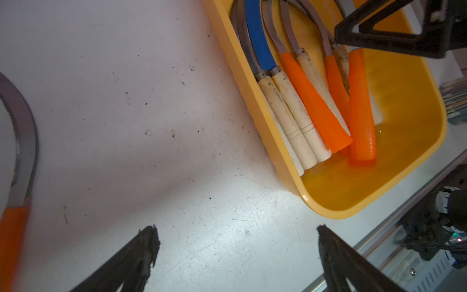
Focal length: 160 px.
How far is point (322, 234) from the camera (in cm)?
8.8
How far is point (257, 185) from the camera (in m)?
0.218
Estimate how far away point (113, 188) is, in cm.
18.1
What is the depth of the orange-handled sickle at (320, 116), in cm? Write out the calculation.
True size ≈ 13.8 cm
Edges: (282, 62), (343, 148)
Apparent size = √((343 - 282)² + (148 - 62)²) = 105 px
Depth = focal length · true size / apparent size = 160 · 13.8 / 105 = 21.0 cm
